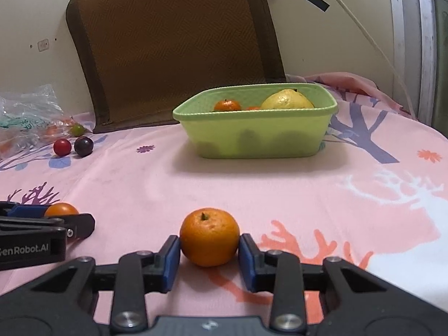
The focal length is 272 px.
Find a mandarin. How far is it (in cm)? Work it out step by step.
Location: (209, 237)
Opposite edges: (209, 207), (209, 267)
Apparent size = 267 - 207 = 60 px
True size ≈ 3.2 cm
Distance from the camera = focal length · true size / apparent size = 272 · 3.2 / 60 = 14.5 cm
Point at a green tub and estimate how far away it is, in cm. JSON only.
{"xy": [256, 133], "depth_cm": 25.3}
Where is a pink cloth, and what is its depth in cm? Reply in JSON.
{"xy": [378, 199], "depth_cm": 18.3}
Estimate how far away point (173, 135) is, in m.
0.372
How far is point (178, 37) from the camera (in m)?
0.442
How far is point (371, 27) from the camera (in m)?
0.402
